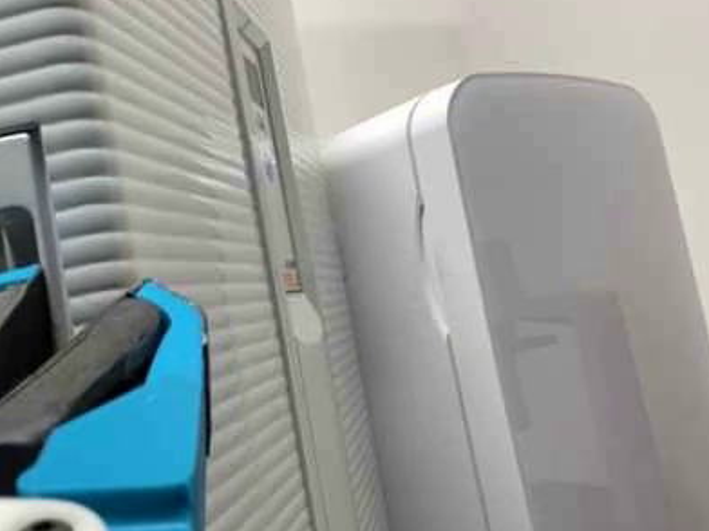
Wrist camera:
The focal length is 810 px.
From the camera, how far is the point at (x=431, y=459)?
Around 0.465 m.
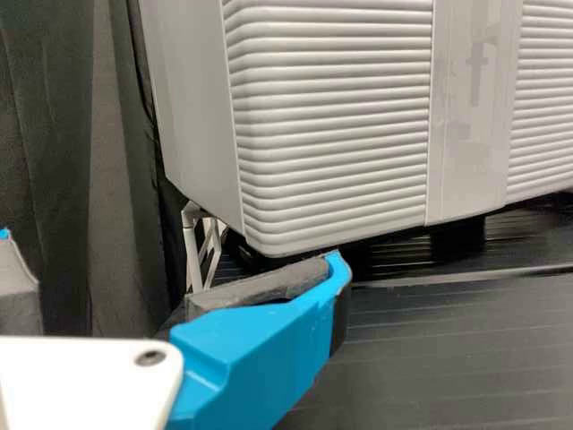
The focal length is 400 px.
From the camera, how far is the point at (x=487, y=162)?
Around 0.285 m.
